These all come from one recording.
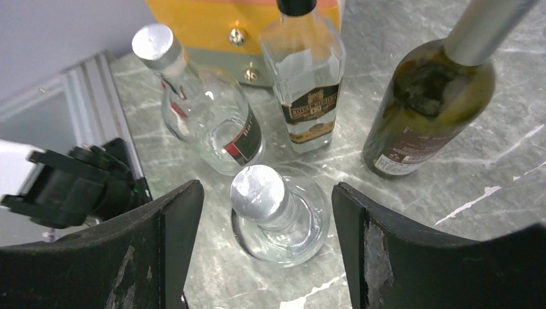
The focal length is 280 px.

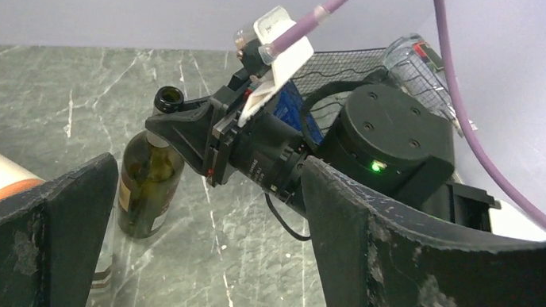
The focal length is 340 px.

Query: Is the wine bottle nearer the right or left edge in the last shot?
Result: left
